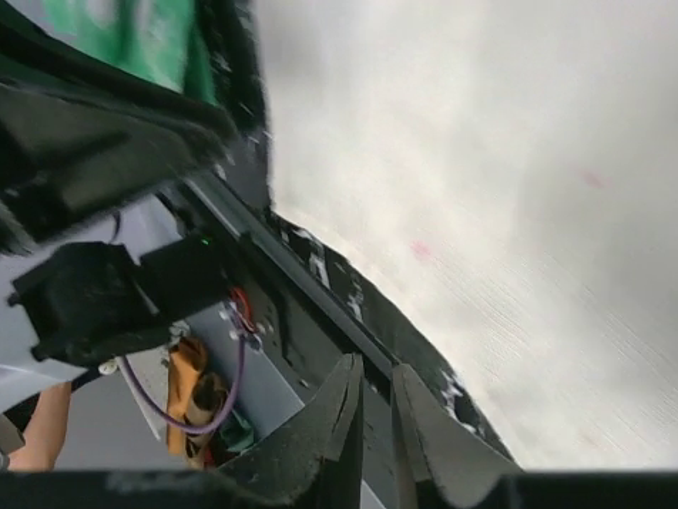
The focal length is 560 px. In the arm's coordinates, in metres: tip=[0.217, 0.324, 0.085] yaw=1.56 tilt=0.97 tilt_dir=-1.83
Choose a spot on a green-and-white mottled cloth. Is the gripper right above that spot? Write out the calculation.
Green-and-white mottled cloth: at (121, 2)
Going straight down, the gripper lands at: (549, 277)
Gap right in the picture ≈ -0.310 m
Gap up in the picture ≈ 0.041 m
Picture right, in the arm's axes = (cos(yaw), sin(yaw)) = (cos(1.56), sin(1.56)) = (0.011, 1.000)
Picture up, in the arm's axes = (-sin(yaw), cos(yaw)) = (-1.000, 0.011)
Move = gap right × picture right + gap up × picture up = -0.310 × (0.011, 1.000) + 0.041 × (-1.000, 0.011) = (-0.044, -0.310) m
New position = tip + move = (0.217, 0.324) + (-0.044, -0.310) = (0.173, 0.014) m
Distance to move = √((-0.044)² + (-0.310)²) = 0.313 m
Lined up (within 0.02 m)? 0.313 ≥ 0.02, so no
